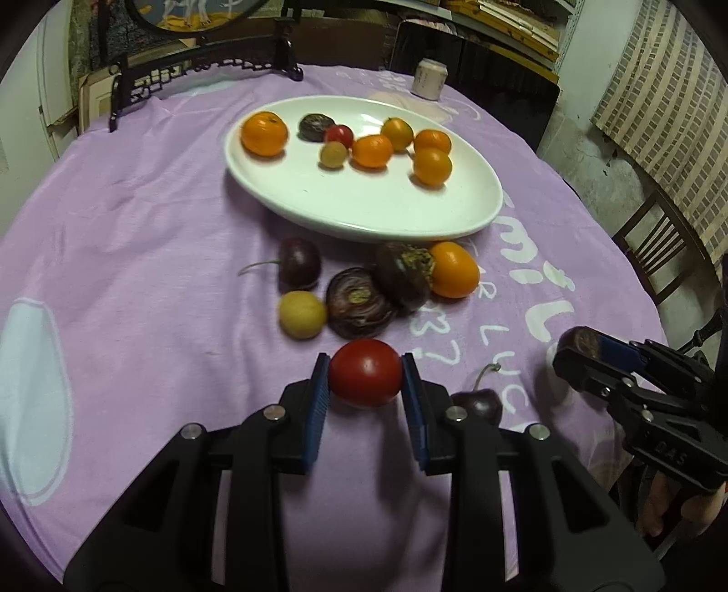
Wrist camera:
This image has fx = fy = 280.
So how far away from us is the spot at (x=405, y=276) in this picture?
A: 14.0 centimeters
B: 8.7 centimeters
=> A
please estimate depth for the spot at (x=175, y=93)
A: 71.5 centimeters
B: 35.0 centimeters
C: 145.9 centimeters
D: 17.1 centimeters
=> B
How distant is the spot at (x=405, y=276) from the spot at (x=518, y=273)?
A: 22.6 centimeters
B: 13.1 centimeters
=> B
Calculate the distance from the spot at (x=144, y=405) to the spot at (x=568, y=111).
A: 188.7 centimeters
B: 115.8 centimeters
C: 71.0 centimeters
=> A
